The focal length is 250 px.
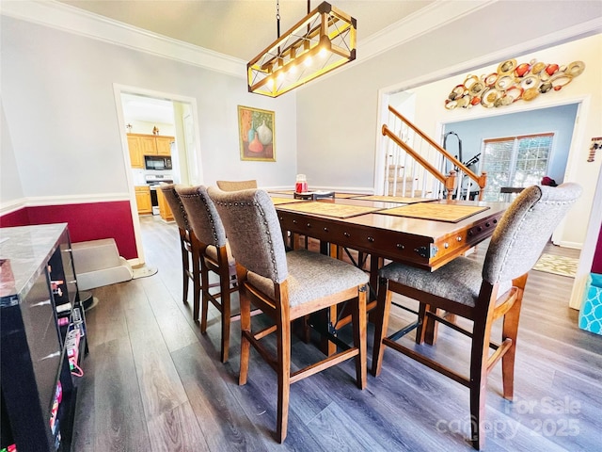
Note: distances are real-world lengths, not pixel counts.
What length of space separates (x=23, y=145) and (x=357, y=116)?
361cm

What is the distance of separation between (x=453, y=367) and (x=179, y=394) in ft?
4.95

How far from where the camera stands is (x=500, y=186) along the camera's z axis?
5.84 metres

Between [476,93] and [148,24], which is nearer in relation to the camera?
[148,24]

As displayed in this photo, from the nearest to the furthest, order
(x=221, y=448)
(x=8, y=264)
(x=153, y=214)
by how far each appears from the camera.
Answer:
(x=8, y=264)
(x=221, y=448)
(x=153, y=214)

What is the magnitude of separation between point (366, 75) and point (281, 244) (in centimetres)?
309

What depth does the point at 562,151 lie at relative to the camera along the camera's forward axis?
4.84 meters

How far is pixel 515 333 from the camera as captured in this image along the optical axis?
1.13m

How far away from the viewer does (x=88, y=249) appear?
2408mm

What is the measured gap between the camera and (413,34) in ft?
8.54

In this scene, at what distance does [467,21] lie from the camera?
224 cm

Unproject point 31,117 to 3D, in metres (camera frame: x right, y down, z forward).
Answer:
(-2.56, -1.03, 2.33)

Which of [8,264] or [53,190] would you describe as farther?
[53,190]

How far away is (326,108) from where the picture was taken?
3.72m

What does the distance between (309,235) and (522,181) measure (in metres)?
6.58

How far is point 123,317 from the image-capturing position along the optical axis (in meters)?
1.93

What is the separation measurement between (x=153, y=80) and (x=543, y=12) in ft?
12.2

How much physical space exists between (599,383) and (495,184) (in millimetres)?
5891

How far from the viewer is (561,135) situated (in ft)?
15.7

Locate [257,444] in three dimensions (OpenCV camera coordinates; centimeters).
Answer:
(-18, 90, 101)

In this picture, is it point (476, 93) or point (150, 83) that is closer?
point (150, 83)

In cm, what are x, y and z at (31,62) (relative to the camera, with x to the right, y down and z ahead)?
(-251, -152, 228)

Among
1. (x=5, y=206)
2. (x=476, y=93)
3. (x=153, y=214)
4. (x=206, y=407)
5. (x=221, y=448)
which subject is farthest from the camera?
(x=153, y=214)
